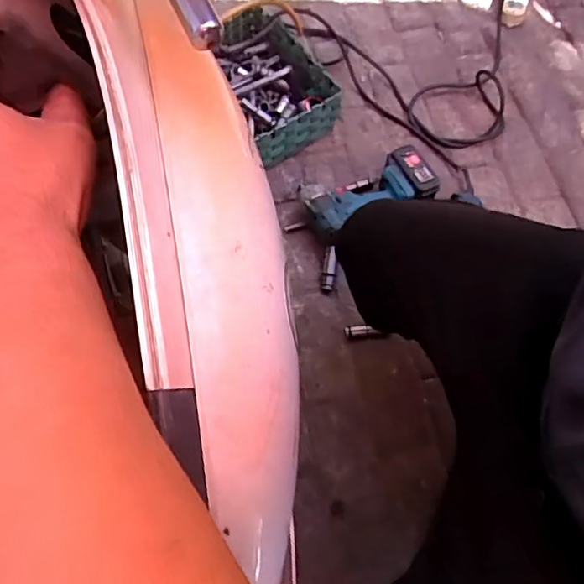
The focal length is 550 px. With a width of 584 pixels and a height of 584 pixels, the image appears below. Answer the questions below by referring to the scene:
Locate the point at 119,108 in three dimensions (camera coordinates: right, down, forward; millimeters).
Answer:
(-87, -92, 279)

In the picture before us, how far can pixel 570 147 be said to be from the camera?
1.192 m

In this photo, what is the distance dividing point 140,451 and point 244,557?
115mm

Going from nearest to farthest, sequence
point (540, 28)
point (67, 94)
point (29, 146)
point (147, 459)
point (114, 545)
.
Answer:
point (114, 545)
point (147, 459)
point (29, 146)
point (67, 94)
point (540, 28)

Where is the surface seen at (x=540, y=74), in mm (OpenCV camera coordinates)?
(585, -512, 1302)

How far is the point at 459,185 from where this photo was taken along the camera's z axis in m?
1.128

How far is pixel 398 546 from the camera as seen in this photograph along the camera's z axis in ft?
2.715

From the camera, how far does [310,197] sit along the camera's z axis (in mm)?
1015

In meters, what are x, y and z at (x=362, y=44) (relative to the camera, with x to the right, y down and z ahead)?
(0.165, -0.584, 1.305)

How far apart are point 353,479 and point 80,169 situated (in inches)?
28.35

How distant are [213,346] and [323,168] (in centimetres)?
90.1

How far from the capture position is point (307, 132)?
1103 millimetres

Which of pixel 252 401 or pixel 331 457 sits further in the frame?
pixel 331 457

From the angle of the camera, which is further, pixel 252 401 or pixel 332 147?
pixel 332 147

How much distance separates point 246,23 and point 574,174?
770 millimetres

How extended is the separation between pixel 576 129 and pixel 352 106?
49.5cm

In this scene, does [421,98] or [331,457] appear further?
[421,98]

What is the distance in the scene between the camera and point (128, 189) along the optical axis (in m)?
0.268

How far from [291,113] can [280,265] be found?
0.864 meters

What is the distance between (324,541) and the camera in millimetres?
836

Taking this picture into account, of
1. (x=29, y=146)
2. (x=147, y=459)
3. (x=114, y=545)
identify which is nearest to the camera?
(x=114, y=545)

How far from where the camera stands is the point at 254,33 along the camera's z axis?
1.204 m

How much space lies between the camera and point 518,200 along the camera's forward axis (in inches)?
44.02
